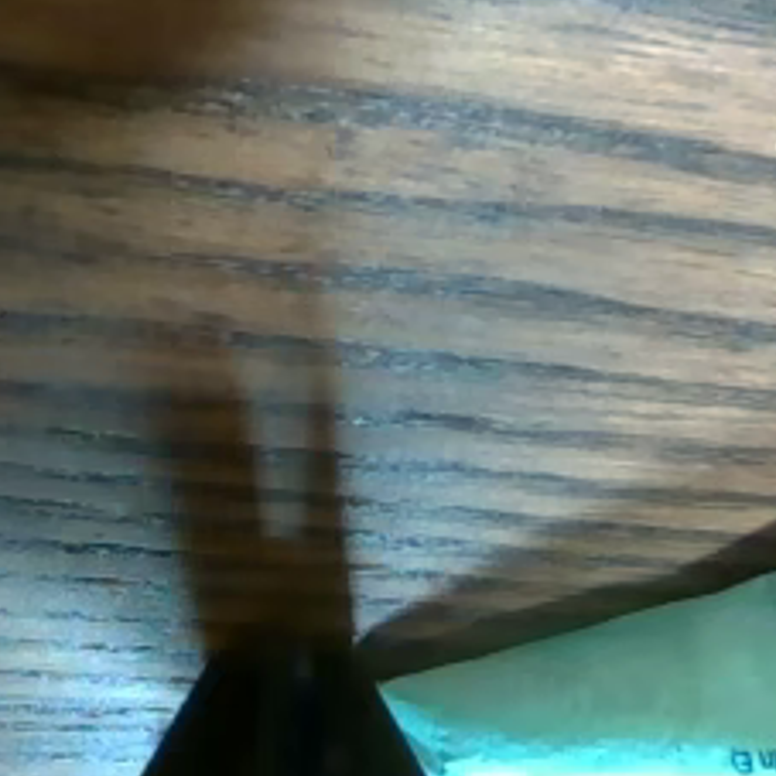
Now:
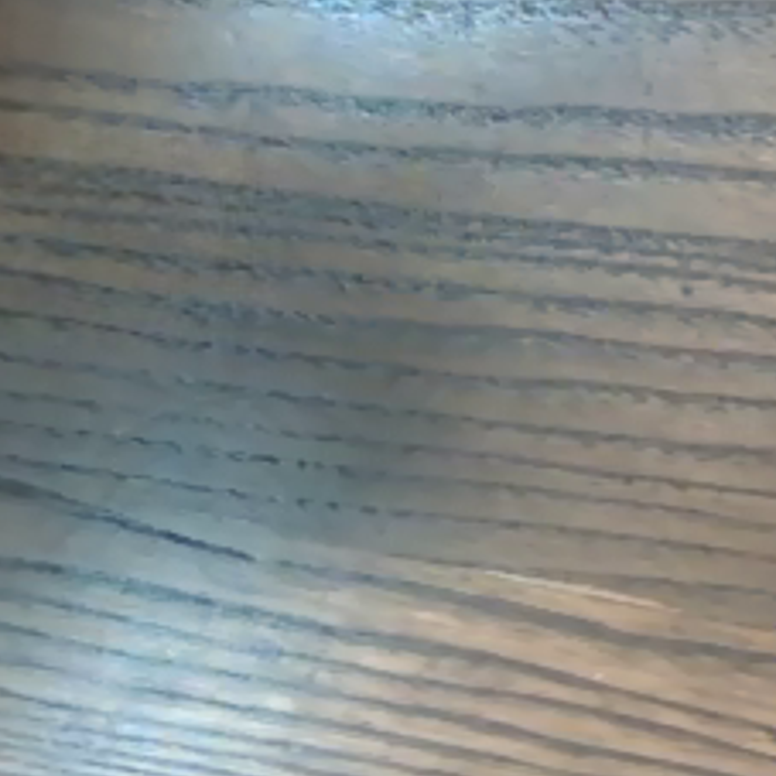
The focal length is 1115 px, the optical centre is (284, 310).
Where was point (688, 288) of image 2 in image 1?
out of view
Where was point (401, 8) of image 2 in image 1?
out of view
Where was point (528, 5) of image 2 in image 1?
out of view
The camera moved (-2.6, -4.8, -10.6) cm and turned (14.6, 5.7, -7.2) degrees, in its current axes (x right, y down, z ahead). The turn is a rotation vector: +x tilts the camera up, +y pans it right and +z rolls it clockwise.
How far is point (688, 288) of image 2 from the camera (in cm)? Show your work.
Same point in image 1: out of view, so can't triangulate
Depth by eye: about 15.4 cm
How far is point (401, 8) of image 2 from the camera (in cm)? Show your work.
Same point in image 1: out of view, so can't triangulate
Depth by eye: about 13.5 cm
